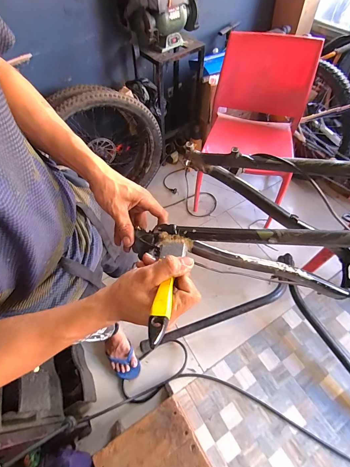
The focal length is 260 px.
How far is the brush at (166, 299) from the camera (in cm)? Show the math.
Edges: (167, 233), (151, 350)
Actual size across the line of sight ≈ 14.6 cm
Size in pixels = √((167 − 151)² + (350 − 233)²) = 118 px
Distance from the camera = focal length × actual size / size in pixels = 260 × 14.6 / 118 = 32.2 cm
